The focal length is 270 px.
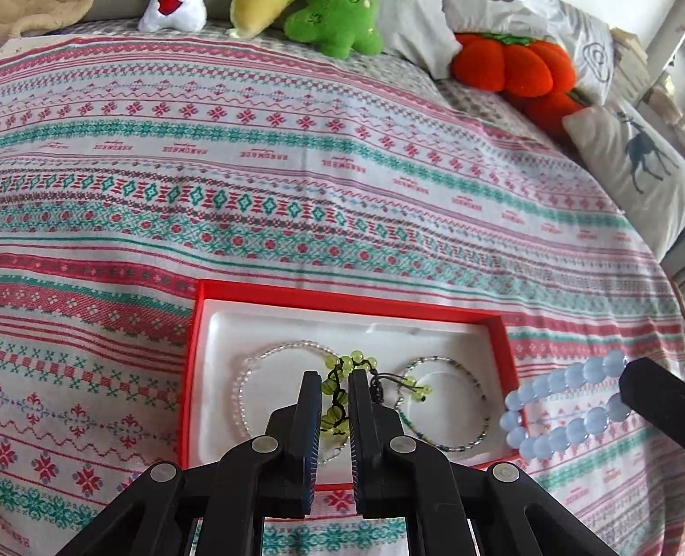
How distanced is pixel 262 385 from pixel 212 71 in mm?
324

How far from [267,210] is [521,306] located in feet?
0.821

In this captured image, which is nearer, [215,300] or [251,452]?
[251,452]

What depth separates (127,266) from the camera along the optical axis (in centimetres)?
17.6

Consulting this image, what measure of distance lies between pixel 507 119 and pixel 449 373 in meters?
0.623

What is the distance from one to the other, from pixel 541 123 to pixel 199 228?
2.651ft

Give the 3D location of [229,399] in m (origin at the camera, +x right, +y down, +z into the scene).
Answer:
(-0.054, 0.058, 0.141)

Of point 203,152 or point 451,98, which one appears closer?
point 203,152

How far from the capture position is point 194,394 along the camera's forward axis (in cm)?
13.1

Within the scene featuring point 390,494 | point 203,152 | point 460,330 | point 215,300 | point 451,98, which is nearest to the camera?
point 390,494

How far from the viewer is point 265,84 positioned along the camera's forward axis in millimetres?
298

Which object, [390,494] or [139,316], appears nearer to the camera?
[390,494]

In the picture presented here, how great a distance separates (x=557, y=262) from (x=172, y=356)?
435 mm

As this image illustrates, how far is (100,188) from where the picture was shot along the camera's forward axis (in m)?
0.187

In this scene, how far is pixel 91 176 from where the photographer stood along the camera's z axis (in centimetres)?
18.8

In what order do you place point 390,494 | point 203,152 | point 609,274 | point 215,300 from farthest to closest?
point 609,274 > point 203,152 > point 215,300 > point 390,494

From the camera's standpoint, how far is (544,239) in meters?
0.372

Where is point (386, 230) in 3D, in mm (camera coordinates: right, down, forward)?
(37, -41, 273)

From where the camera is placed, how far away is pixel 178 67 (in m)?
0.266

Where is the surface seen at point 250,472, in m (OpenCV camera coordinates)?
(-0.022, 0.046, 0.065)

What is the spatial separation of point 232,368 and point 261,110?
0.257 m

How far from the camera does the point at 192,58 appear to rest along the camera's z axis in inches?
10.80

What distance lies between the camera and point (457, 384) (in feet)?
0.600
